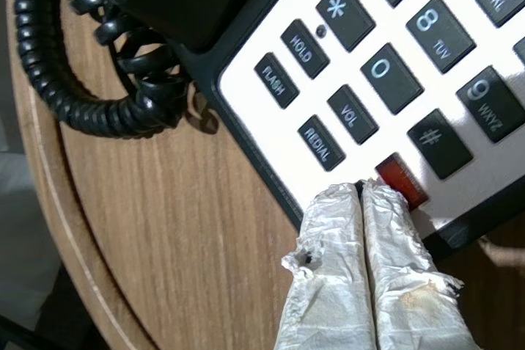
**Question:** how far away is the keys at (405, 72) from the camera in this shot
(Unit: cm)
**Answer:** 12.0 cm.

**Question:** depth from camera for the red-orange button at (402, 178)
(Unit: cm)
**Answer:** 12.8 cm.

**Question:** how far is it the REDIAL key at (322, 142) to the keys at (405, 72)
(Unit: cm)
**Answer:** 3.1 cm.

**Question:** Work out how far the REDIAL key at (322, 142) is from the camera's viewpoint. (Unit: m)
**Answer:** 0.137 m.

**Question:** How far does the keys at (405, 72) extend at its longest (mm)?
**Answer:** 15 mm.

